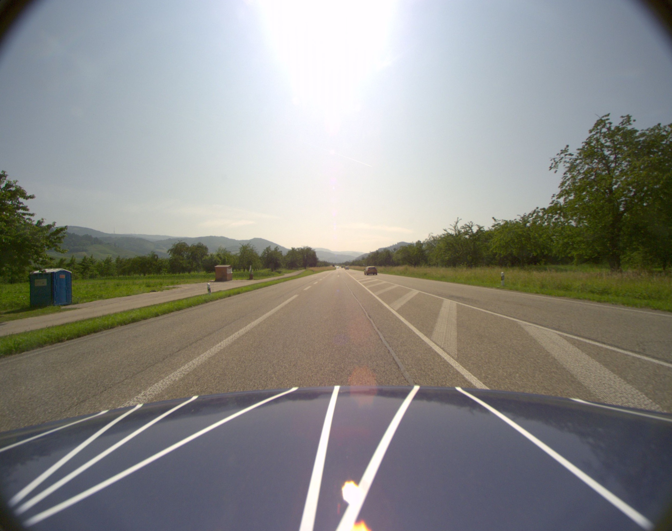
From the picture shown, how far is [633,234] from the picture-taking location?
48.1 ft

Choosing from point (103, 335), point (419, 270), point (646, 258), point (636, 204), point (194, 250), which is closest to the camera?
point (103, 335)

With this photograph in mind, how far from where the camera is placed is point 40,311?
42.4 ft

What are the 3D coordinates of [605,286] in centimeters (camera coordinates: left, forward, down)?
(-1199, 1056, 81)

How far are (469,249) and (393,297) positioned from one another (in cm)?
2816

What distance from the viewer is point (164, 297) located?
62.3 ft

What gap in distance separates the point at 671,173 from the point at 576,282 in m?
6.79

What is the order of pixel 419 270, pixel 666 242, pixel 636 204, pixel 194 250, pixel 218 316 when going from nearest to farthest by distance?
pixel 218 316, pixel 636 204, pixel 666 242, pixel 419 270, pixel 194 250

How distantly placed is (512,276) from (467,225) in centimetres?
2041

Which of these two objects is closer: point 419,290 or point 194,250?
point 419,290

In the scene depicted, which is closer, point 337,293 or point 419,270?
point 337,293

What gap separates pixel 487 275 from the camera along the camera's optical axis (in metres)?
20.0

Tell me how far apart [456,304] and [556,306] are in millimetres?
3276

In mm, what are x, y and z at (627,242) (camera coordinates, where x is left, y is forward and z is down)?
(-19605, 15932, -1730)

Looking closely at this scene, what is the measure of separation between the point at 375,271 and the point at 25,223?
3328 cm

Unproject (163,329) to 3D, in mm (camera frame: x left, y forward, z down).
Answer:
(5129, 6974, 1807)

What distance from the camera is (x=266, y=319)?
7753 millimetres

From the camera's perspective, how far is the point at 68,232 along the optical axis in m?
11.4

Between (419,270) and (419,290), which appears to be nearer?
(419,290)

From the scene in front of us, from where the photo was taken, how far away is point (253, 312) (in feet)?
29.7

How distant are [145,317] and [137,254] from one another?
2995 inches

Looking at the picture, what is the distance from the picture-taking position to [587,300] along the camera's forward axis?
29.4ft

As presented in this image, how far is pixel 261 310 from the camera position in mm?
9493
